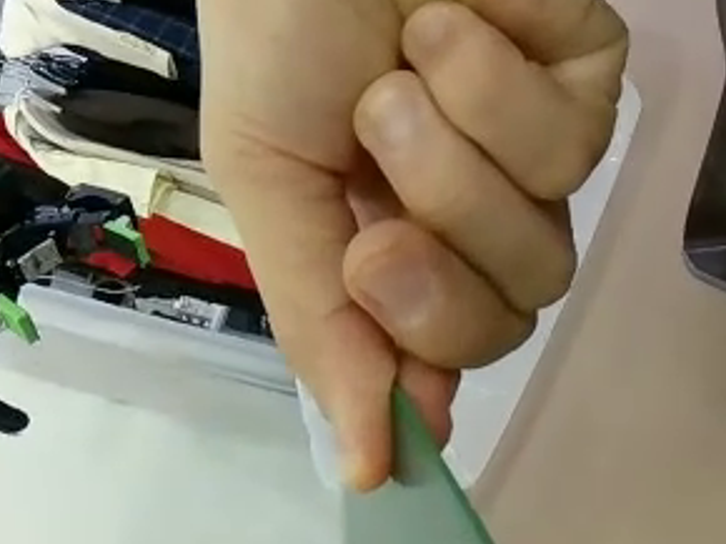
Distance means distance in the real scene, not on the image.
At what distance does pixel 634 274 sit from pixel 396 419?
34.9 cm

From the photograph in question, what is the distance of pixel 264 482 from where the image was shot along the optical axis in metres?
1.896

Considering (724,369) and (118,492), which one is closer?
(724,369)

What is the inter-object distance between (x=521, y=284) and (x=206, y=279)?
1905 millimetres

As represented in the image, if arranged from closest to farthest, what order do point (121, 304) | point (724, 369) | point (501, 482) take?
point (724, 369) < point (501, 482) < point (121, 304)

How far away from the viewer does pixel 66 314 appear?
209.6cm

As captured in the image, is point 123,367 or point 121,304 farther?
point 121,304

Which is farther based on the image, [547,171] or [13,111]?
[13,111]

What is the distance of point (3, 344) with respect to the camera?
1.831 metres

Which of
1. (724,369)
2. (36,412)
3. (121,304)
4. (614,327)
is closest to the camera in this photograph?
(724,369)

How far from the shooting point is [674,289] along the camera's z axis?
0.462m

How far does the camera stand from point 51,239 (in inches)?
23.35

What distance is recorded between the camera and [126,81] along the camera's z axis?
66.23 inches

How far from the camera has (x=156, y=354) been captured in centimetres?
207.4

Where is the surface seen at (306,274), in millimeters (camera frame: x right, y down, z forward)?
(-12, 0, 191)

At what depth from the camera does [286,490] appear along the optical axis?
6.263 feet

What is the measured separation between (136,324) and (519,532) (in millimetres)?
1788

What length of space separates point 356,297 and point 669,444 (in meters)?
0.297

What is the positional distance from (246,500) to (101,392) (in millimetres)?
389

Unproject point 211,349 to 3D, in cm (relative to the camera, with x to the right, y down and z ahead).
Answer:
(-37.1, 19.0, 219.8)

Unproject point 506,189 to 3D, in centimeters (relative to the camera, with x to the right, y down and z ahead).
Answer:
(2.9, -1.7, 18.0)

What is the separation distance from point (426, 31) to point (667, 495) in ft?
1.043

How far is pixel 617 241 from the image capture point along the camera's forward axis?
1.752 ft
